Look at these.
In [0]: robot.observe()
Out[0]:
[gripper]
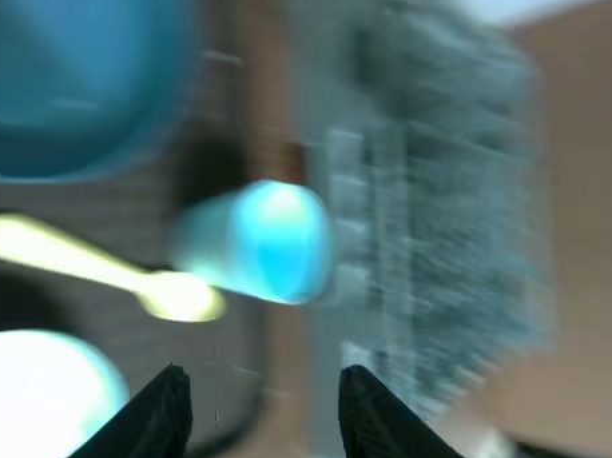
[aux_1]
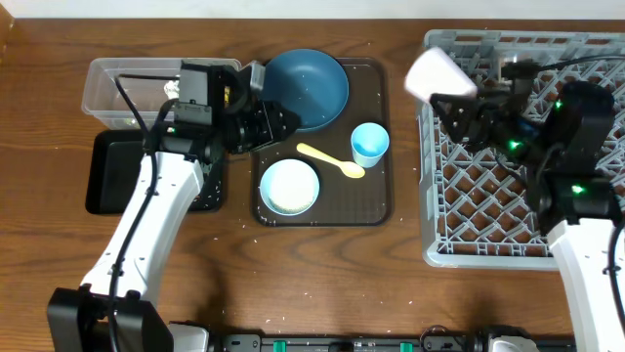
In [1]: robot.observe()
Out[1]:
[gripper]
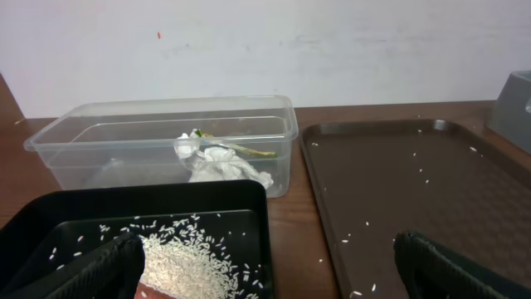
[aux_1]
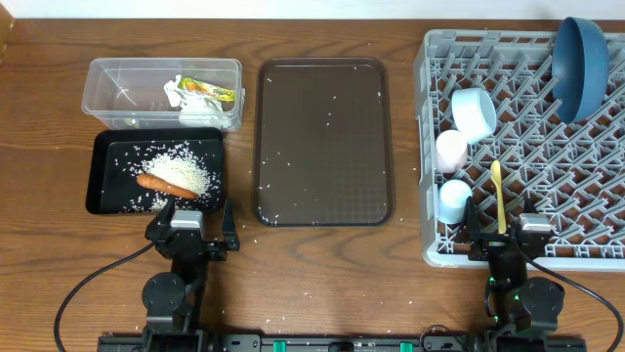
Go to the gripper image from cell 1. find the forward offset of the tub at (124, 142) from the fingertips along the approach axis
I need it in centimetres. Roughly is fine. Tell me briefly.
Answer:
20 centimeters forward.
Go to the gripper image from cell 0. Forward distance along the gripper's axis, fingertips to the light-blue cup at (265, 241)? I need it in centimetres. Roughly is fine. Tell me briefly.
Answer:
About 21 centimeters, forward only.
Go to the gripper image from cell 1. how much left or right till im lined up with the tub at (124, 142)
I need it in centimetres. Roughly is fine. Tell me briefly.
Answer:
Just about 16 centimeters to the left.
